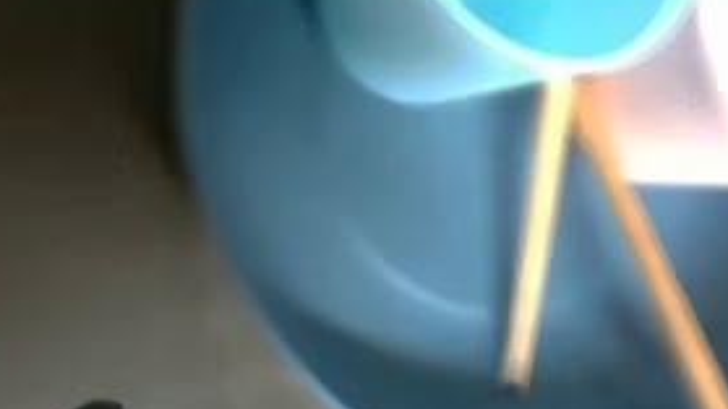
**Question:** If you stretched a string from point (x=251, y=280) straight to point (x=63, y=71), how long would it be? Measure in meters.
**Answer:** ~0.079 meters

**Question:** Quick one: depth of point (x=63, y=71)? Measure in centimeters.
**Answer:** Point (x=63, y=71) sits about 21.9 centimeters away.

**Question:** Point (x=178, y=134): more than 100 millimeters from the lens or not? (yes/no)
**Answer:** yes

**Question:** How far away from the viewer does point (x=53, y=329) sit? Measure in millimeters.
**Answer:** About 212 millimeters.

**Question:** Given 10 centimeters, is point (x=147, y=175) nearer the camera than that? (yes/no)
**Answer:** no

